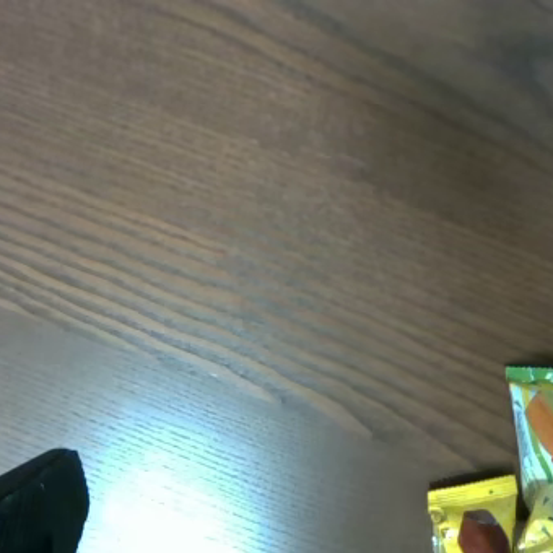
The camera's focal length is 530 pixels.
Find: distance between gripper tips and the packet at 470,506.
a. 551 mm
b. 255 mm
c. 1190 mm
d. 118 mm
b
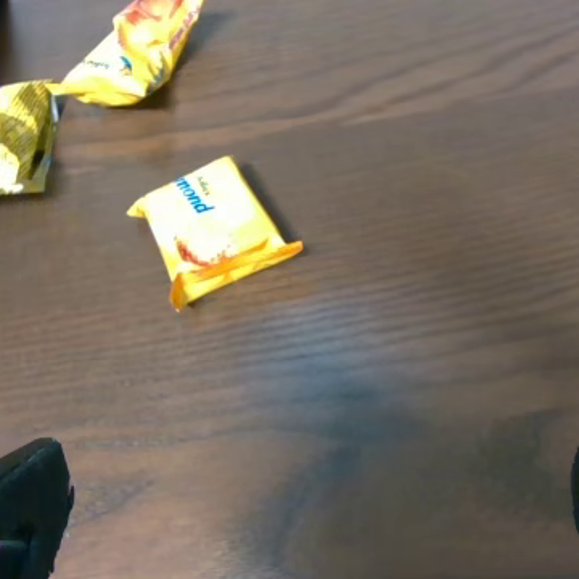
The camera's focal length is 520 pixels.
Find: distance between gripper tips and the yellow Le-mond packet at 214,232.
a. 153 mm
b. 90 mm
a
